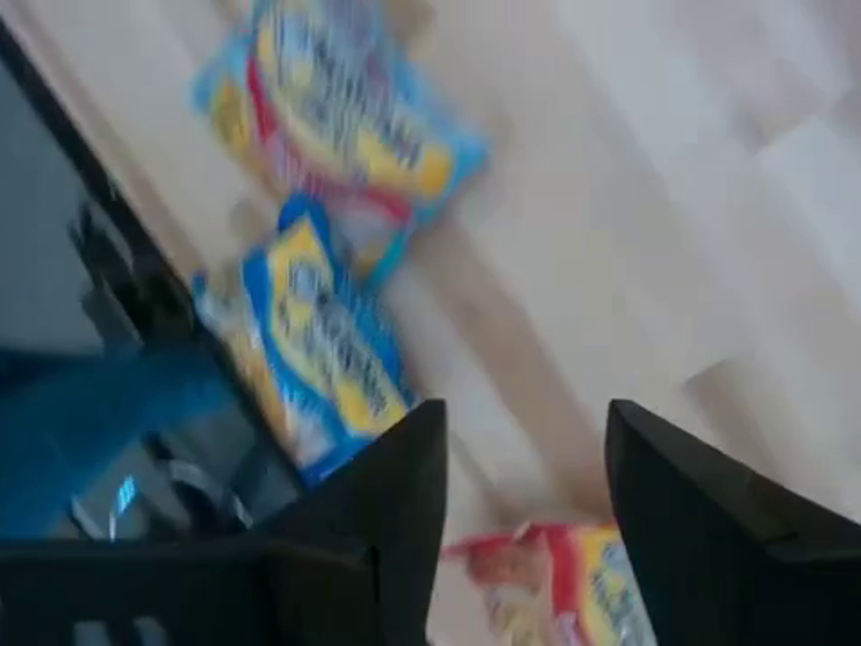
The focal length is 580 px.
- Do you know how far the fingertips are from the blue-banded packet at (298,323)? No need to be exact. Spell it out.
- twenty-two centimetres
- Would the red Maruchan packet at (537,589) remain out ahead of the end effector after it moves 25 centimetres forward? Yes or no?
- no
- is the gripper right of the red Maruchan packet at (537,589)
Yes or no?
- no
